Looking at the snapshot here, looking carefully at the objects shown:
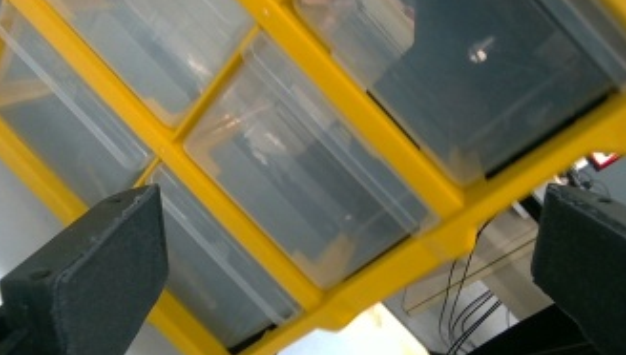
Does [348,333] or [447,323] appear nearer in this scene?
[348,333]

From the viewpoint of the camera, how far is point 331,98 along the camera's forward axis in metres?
0.182

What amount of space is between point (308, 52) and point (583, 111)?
0.366ft

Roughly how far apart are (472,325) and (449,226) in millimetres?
1620

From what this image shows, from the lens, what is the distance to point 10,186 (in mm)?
274

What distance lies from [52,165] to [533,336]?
1.300m

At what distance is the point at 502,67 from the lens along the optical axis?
0.162 metres

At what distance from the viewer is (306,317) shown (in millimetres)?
226

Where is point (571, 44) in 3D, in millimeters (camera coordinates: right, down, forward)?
(94, -48, 149)

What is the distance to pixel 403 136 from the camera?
182 mm

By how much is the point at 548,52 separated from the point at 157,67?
18.0 cm

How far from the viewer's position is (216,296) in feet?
0.855

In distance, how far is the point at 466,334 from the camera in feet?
5.029

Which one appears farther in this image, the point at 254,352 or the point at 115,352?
the point at 254,352

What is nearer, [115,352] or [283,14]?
[115,352]

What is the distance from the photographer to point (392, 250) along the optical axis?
20.1cm

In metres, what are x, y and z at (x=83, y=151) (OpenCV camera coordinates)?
(-0.145, -0.016, 0.261)
